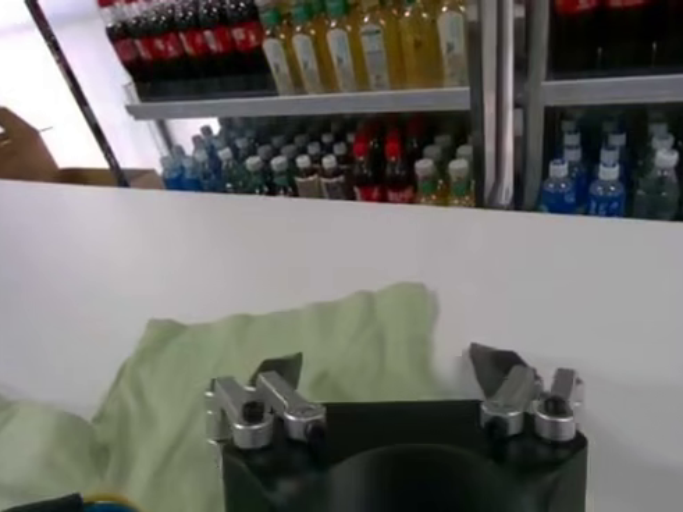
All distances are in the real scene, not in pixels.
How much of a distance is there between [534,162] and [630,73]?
200mm

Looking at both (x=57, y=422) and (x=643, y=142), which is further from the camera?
(x=643, y=142)

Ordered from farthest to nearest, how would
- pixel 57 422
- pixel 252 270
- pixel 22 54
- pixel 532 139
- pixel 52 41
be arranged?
1. pixel 22 54
2. pixel 52 41
3. pixel 532 139
4. pixel 252 270
5. pixel 57 422

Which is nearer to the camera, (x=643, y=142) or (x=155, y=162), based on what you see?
(x=643, y=142)

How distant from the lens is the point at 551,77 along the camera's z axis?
718mm

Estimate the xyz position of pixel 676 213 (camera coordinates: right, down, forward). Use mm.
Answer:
(584, -74, 756)

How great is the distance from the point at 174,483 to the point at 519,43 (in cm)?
68.2

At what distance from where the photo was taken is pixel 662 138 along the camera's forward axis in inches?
29.34

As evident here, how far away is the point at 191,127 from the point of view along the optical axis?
2047 millimetres

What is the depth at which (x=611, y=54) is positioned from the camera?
678 mm

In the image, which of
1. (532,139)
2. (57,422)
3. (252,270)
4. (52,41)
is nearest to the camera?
(57,422)

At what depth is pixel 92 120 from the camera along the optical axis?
1.161 m

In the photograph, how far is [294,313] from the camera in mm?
275

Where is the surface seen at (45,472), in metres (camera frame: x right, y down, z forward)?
(-0.137, 0.100, 0.223)

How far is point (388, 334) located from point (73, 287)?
0.256 metres

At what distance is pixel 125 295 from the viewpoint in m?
0.333

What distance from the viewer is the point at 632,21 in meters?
0.639

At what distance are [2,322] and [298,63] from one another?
740 millimetres

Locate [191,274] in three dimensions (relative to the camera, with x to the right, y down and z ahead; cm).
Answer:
(-10.6, 1.4, 33.7)

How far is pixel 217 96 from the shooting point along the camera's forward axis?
1053 mm

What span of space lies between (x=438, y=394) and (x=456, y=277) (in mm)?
84

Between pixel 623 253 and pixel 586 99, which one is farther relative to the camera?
pixel 586 99

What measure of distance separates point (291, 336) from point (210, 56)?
36.34 inches
